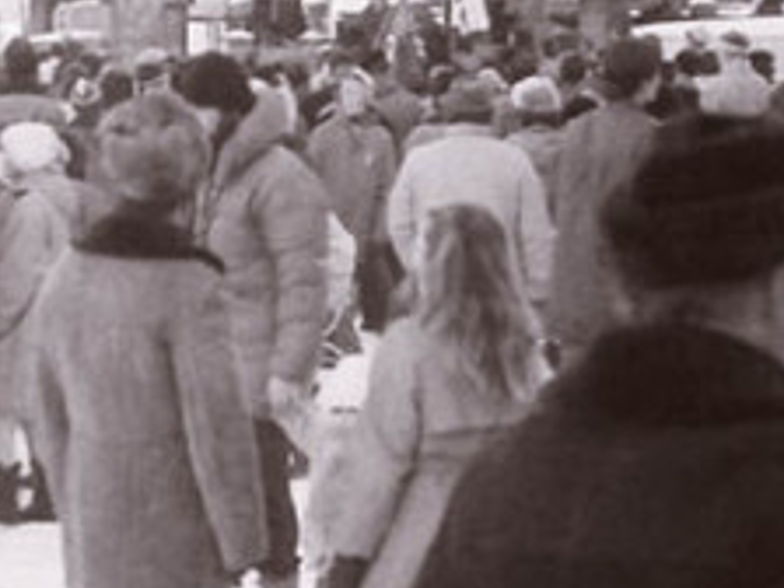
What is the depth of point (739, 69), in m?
13.672
